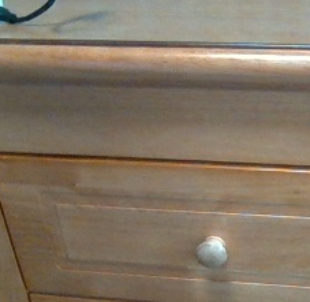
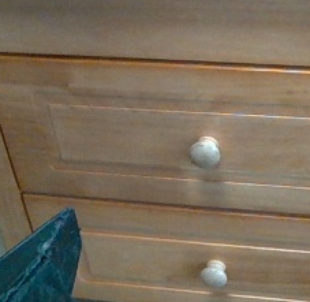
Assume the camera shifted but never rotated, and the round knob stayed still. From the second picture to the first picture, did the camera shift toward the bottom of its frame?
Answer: No
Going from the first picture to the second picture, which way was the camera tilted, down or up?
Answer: Down
